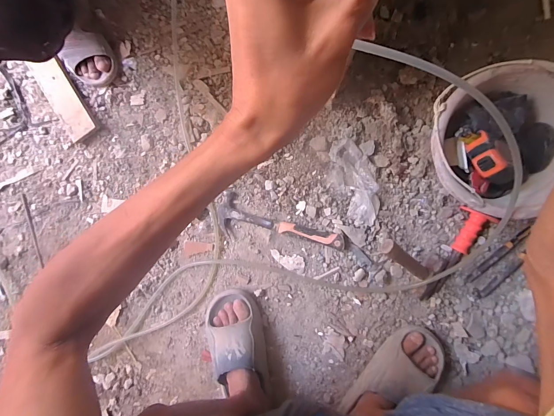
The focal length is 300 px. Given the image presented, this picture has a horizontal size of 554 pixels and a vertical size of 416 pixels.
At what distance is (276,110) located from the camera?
6.90 inches

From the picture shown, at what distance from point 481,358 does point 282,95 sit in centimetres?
78.3

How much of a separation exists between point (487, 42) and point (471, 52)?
37mm

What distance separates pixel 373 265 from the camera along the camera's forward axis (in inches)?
26.63

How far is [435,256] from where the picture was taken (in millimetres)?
652

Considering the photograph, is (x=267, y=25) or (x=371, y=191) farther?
(x=371, y=191)

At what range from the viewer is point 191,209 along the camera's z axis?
23.2cm

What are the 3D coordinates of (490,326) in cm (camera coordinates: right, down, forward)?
(47.7, 26.5, 66.5)

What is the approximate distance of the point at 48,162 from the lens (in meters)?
0.759

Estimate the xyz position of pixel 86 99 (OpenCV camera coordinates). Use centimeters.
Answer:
(-47.0, -26.8, 73.5)

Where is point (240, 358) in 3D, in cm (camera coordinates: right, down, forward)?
(-7.6, 31.1, 61.8)

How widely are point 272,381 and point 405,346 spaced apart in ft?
1.024

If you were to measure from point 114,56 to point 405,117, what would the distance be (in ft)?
2.297

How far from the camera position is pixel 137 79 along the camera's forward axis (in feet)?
2.395

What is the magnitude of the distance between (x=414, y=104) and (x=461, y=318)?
0.482 m

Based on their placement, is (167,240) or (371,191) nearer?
(167,240)

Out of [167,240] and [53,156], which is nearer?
[167,240]

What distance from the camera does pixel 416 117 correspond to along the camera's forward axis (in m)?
0.657

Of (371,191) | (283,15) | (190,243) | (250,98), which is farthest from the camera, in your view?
(190,243)

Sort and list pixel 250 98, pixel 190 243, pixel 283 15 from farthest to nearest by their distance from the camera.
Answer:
pixel 190 243
pixel 250 98
pixel 283 15

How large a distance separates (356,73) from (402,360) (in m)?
0.611

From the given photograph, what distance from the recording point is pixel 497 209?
0.507 metres

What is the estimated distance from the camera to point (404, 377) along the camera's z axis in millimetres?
604
